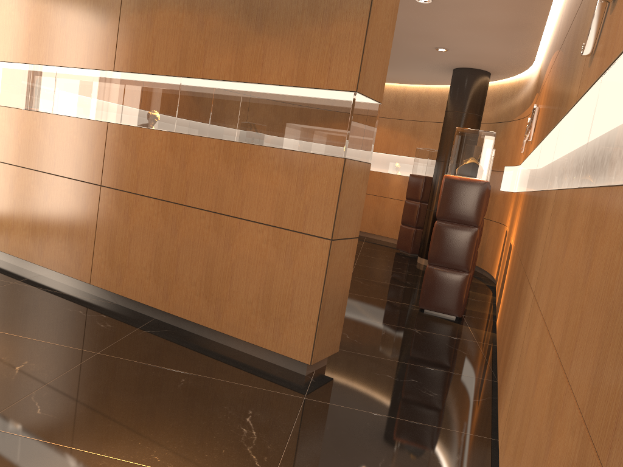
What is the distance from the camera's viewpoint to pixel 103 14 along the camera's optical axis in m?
4.31

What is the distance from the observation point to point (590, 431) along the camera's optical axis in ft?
3.56

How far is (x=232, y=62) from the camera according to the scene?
3.72 meters

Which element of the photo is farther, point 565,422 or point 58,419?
point 58,419

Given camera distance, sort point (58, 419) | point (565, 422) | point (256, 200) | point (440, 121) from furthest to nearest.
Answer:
point (440, 121)
point (256, 200)
point (58, 419)
point (565, 422)

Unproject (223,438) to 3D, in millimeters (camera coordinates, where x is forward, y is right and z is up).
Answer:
(2631, -429, -1001)

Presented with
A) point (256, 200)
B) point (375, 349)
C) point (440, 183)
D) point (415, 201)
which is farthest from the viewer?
point (415, 201)

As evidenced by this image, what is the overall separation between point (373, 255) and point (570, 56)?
6.25 metres

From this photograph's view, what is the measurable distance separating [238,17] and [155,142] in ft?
3.68

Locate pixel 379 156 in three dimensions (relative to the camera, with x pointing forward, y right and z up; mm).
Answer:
(11620, 1461, 1658)

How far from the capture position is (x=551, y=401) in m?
1.58

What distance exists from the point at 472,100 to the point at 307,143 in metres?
6.13

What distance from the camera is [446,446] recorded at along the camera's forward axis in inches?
115

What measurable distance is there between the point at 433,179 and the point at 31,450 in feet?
25.8

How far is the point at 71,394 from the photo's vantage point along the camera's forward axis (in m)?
2.82

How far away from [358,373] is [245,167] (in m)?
1.63

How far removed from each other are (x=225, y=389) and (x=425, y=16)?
511 cm

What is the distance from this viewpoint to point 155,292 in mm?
4139

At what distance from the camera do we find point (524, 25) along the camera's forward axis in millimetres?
6125

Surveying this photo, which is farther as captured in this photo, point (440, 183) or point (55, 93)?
point (440, 183)

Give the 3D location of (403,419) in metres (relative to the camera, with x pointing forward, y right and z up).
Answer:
(3.16, 0.54, -1.09)

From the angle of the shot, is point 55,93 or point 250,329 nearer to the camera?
point 250,329

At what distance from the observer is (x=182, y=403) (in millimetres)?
2919
